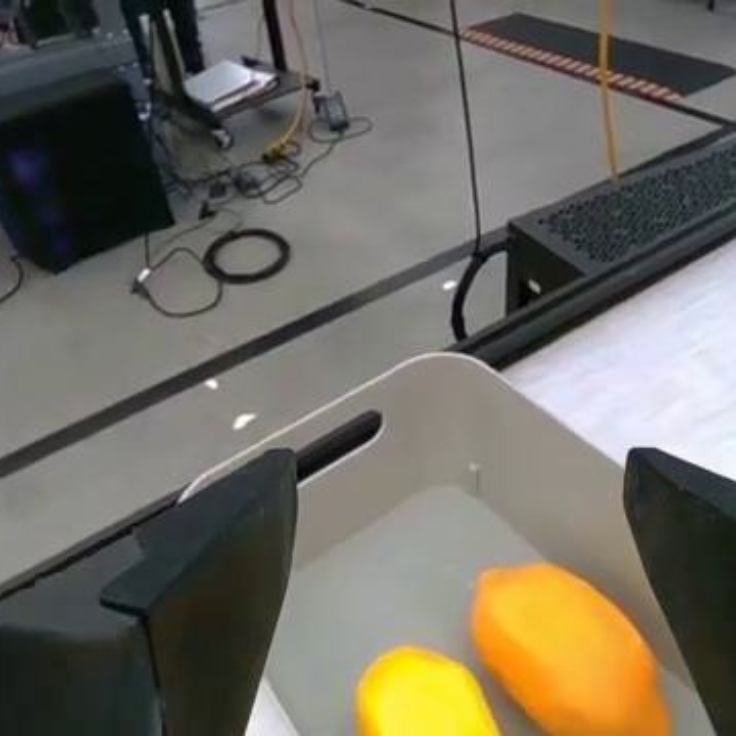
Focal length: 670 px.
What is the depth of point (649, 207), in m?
1.07
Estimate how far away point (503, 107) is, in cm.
289.9
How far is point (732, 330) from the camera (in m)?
0.41
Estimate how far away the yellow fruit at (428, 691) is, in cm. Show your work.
True size ≈ 4.4 cm
Endpoints: (356, 691), (481, 691)
Size in the image = 481 − 356 = 125 px
Depth = focal length × true size ÷ size in the image = 670 × 4.4 ÷ 125 = 23.6 cm
